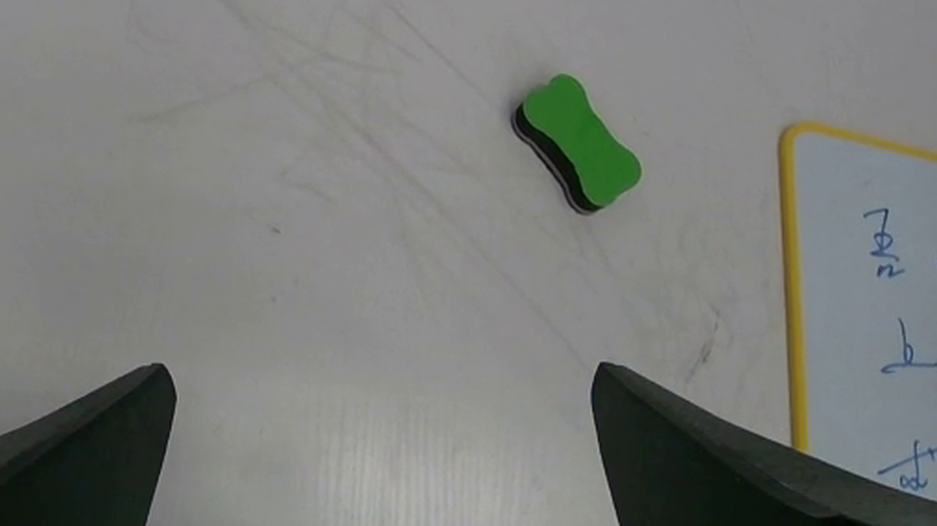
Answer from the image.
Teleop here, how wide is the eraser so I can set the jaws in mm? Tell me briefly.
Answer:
About 38 mm across.
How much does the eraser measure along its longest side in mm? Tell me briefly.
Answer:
Around 71 mm long.
